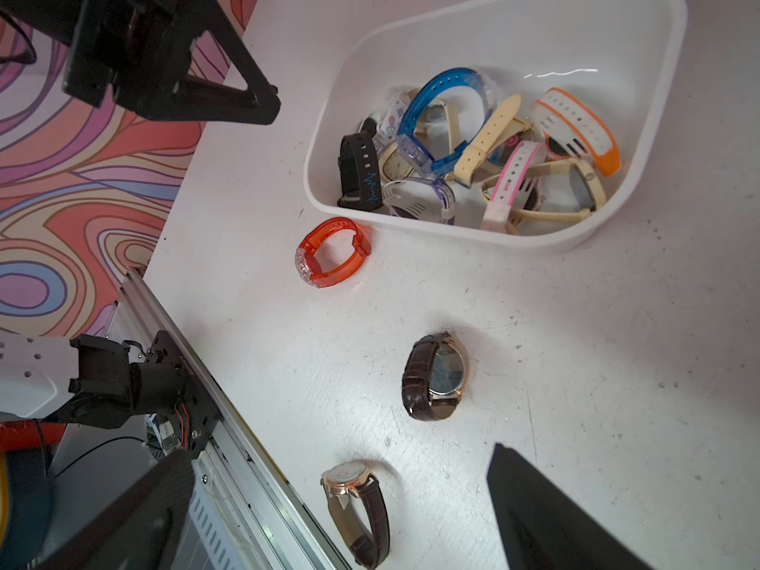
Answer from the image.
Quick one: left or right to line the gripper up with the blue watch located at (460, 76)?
right
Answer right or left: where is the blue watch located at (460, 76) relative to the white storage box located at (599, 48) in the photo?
left
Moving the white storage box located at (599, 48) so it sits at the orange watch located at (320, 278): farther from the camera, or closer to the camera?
farther
